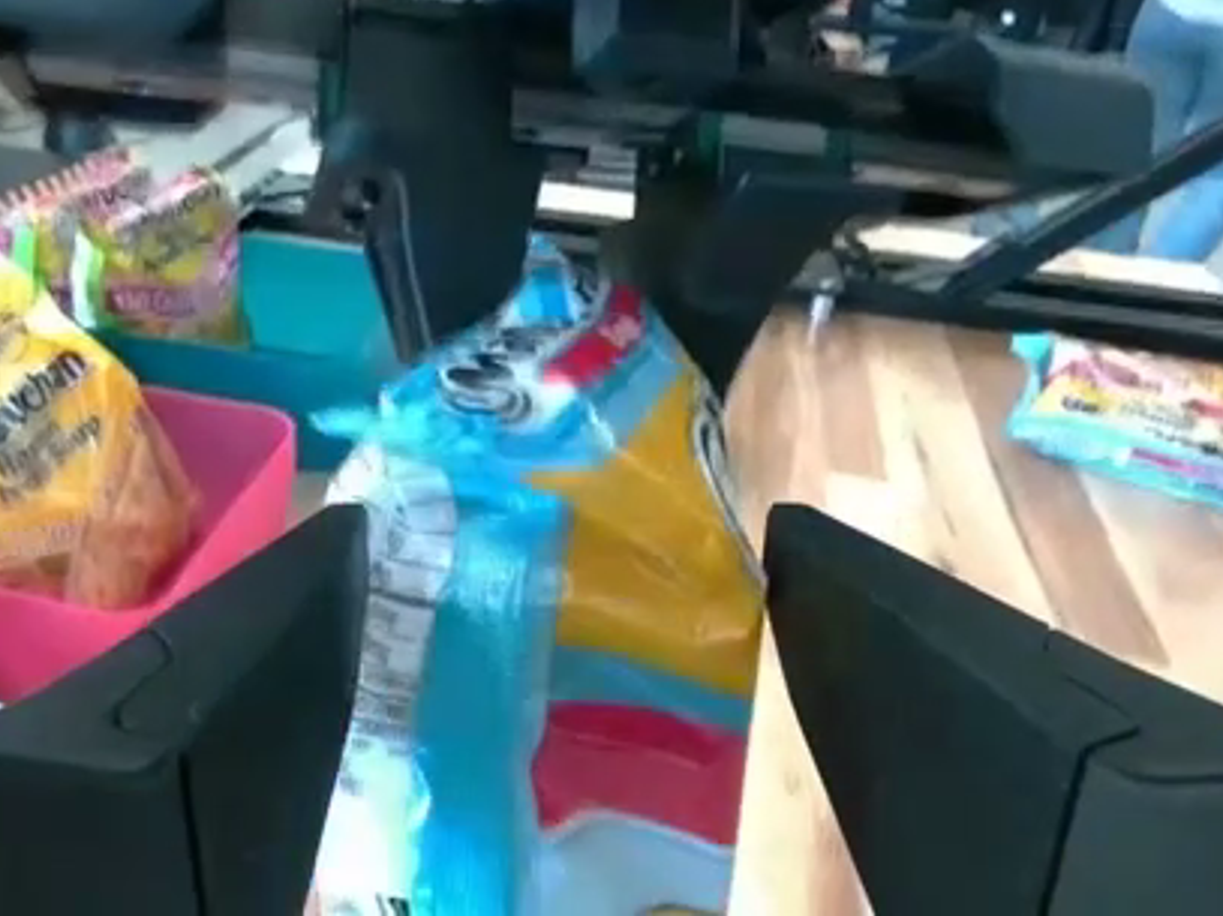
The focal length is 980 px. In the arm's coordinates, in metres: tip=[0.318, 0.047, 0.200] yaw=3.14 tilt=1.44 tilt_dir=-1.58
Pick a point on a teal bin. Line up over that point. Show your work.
Teal bin: pixel (314, 364)
Going straight down, the gripper lands at: (580, 553)
Offset right in the image ~ -0.088 m
Offset up in the image ~ 0.311 m
Image right, in the arm's axes = (cos(yaw), sin(yaw)) = (cos(3.14), sin(3.14)) = (-1.000, 0.002)
Image up, in the arm's axes = (-sin(yaw), cos(yaw)) = (-0.002, -1.000)
Move = offset right * image right + offset up * image up = -0.088 * (-1.000, 0.002) + 0.311 * (-0.002, -1.000) = (0.087, -0.311) m
Target = tip + move = (0.318, 0.047) + (0.087, -0.311) = (0.405, -0.264) m
Length of the move = sqrt(0.087**2 + (-0.311)**2) = 0.323 m
Lined up before the move (within 0.02 m)? 0.323 >= 0.02, so no
